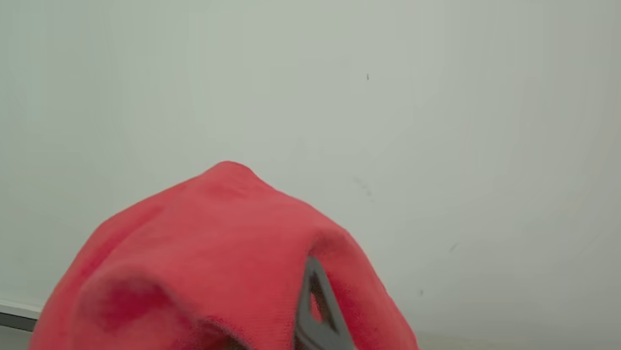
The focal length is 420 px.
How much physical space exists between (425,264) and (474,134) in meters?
0.219

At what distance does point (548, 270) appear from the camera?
2.150 feet

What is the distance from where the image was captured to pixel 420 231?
662mm

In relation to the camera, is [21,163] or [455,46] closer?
[455,46]

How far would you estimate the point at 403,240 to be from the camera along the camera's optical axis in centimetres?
67.1

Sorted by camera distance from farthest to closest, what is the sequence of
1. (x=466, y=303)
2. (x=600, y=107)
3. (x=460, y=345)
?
(x=466, y=303) > (x=600, y=107) > (x=460, y=345)

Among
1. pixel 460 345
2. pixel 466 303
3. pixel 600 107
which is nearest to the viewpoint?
pixel 460 345

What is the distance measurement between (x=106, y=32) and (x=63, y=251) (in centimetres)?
41.1

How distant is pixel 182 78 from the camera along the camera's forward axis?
639 mm

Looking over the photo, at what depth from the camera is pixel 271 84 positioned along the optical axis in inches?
24.67

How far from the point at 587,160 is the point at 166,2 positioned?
0.633m

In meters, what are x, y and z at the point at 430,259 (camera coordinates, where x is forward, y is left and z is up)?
(0.676, -0.197, -0.140)

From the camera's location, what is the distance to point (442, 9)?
1.881ft

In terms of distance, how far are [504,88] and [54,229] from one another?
2.589 ft

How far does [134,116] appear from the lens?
0.665 metres

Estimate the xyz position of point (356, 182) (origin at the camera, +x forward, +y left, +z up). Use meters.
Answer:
(0.653, -0.071, -0.012)

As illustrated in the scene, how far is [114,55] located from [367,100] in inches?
15.08

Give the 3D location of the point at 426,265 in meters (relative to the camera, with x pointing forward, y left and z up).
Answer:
(0.680, -0.192, -0.149)

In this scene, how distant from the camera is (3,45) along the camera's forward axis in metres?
0.658

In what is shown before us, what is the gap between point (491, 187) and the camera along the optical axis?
628 mm

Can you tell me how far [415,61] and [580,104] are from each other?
23.0 cm

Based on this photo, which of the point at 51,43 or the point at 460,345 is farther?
the point at 51,43
